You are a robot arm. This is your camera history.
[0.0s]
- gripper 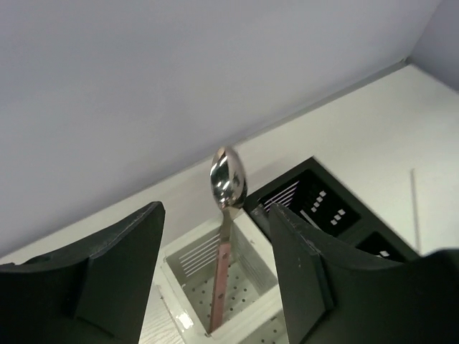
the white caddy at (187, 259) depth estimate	28 cm.
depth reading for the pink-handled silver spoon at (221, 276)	28 cm.
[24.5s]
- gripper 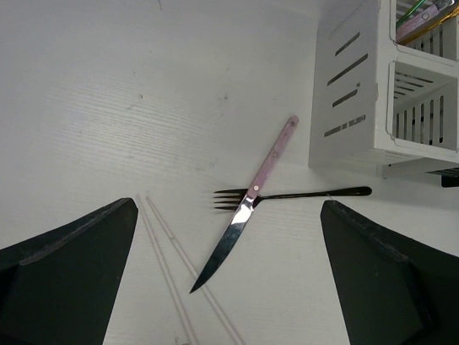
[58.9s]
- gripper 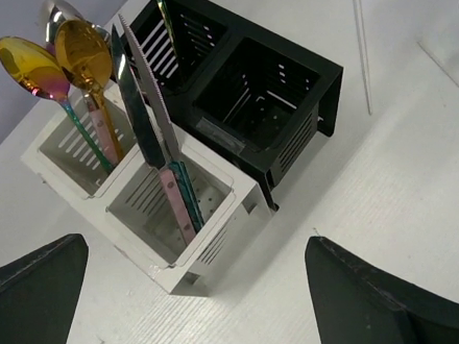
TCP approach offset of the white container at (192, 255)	8 cm.
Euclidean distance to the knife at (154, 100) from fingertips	18 cm.
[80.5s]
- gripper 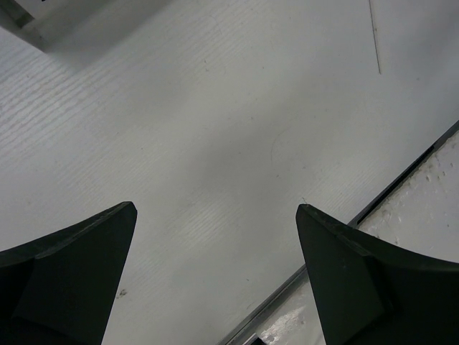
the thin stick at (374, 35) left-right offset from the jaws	Right: 18 cm.
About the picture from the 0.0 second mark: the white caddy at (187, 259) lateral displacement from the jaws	Left: 3 cm.
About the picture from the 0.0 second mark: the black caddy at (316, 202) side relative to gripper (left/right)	Right.
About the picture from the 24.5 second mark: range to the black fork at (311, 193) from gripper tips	27 cm.
